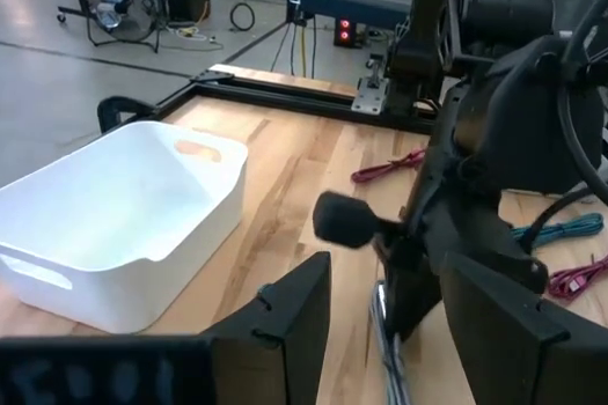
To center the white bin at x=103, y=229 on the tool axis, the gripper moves 0.263 m left and 0.100 m down.
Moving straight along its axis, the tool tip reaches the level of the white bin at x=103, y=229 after 0.245 m.
